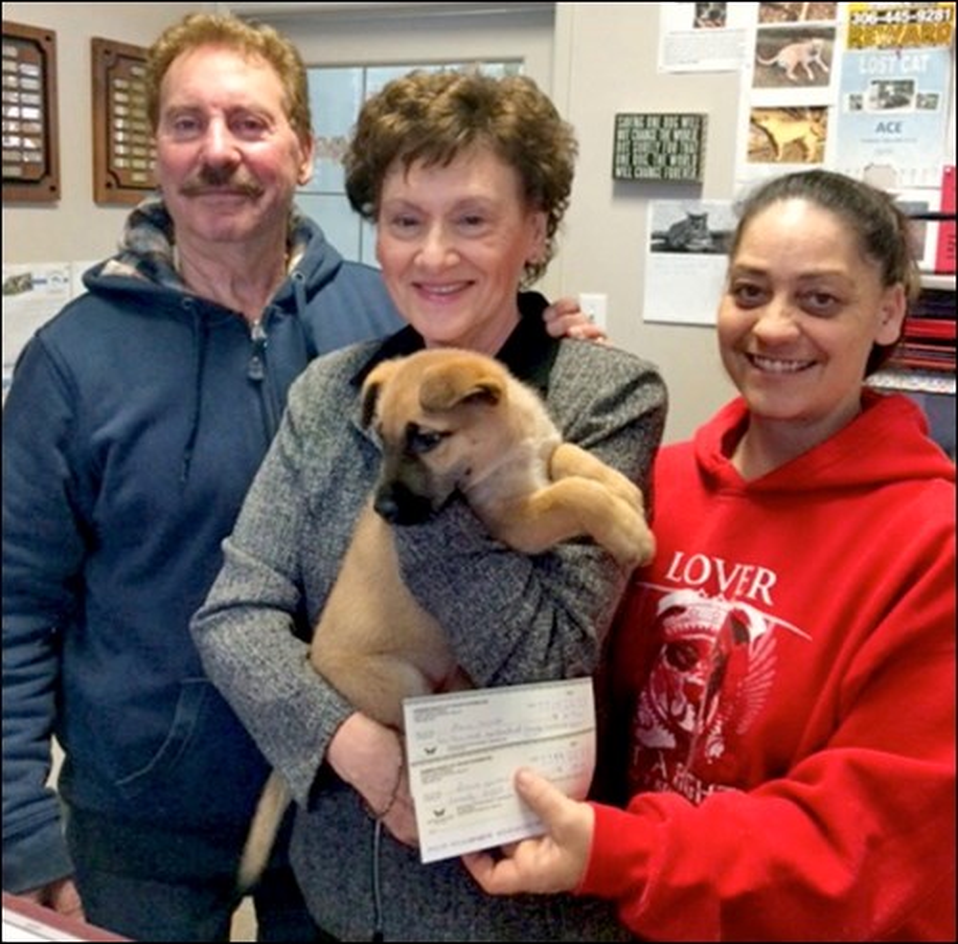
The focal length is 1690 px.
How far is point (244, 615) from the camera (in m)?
1.537
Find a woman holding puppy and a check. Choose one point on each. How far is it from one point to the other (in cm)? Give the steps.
Woman holding puppy: at (485, 594), depth ~ 143.3 cm
Check: at (491, 757), depth ~ 136.4 cm
Gap across the image ~ 12.6 cm
Depth gap = 143.3 - 136.4 = 6.9 cm
Total distance = sqrt(gap across the image**2 + depth gap**2) = sqrt(12.6**2 + 6.9**2) = 14.4 cm
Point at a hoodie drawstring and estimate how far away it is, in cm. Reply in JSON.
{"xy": [196, 387], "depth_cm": 162.7}
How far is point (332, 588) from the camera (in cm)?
160.7
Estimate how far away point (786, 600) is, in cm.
143.4
